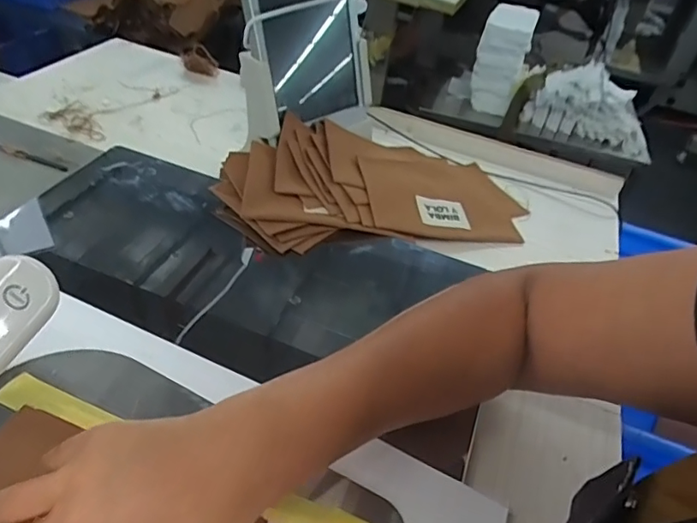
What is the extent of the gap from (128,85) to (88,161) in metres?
0.202

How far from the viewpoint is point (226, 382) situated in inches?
15.18

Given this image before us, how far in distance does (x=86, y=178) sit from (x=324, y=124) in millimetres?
263

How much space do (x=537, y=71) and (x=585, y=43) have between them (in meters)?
0.457

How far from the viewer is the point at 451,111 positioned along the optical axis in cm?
165.2

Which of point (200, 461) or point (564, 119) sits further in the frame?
point (564, 119)

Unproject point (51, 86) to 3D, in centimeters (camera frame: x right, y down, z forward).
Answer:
(-40.1, -23.7, 70.7)

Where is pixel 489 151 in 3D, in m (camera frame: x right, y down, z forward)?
(0.189, -0.147, 0.700)

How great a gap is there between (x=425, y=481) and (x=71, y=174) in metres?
0.481

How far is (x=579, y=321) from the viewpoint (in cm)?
32.8

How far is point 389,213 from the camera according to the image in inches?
21.34

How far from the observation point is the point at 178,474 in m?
0.247

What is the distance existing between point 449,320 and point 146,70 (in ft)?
2.172

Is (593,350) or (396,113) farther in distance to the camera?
(396,113)

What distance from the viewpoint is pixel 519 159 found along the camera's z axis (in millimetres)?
693

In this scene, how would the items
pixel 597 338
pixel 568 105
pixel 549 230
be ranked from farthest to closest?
pixel 568 105 > pixel 549 230 > pixel 597 338

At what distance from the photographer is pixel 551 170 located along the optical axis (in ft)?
2.239

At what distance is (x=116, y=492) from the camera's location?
0.787 ft

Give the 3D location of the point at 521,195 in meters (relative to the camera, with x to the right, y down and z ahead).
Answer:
(0.217, -0.082, 0.655)

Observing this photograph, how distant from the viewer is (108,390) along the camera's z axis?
36.9 cm

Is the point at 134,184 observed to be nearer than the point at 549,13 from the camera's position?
Yes

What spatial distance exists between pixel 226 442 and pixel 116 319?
0.664 feet

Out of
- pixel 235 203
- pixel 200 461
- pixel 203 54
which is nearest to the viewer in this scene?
pixel 200 461
